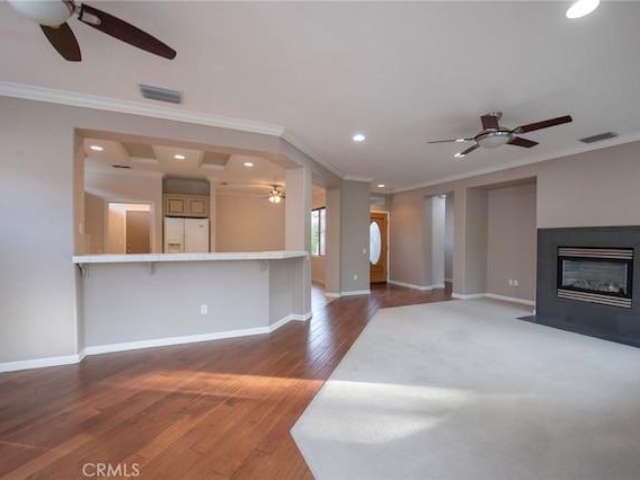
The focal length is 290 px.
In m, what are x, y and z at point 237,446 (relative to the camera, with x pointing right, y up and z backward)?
(-0.51, -1.27, -1.79)

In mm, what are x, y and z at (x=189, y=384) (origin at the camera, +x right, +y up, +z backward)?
(-1138, -1263, -2538)

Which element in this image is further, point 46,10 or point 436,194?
point 436,194

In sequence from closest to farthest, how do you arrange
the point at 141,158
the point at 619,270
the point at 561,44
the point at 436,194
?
the point at 561,44 → the point at 619,270 → the point at 141,158 → the point at 436,194

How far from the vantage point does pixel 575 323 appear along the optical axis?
4.54m

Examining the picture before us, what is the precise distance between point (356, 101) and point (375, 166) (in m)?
2.80

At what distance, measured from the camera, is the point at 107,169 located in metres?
5.71

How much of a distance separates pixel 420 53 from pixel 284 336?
3356 mm

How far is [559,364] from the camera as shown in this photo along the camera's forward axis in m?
3.07

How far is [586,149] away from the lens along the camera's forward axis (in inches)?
177

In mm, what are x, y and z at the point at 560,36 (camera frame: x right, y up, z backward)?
(1648, 1397, -2066)

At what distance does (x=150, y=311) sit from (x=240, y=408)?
188 cm

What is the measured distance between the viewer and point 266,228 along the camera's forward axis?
8.83 metres

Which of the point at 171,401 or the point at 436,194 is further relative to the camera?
the point at 436,194

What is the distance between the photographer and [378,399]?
2.36m

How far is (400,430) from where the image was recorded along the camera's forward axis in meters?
1.97

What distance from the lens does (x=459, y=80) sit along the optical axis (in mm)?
2612

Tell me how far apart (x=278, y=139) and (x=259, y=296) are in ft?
6.87

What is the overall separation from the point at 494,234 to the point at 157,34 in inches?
270

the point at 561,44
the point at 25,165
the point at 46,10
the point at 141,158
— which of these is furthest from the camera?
the point at 141,158

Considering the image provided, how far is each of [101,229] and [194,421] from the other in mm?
5473

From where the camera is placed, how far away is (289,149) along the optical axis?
4.08 metres
